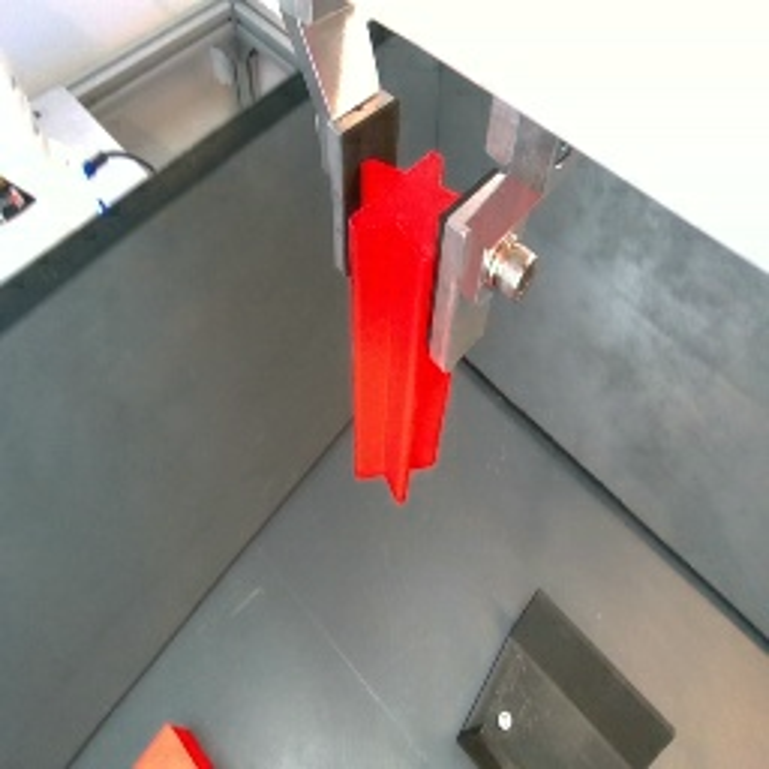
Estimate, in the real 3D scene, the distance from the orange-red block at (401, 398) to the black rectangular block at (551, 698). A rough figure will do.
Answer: approx 32 cm
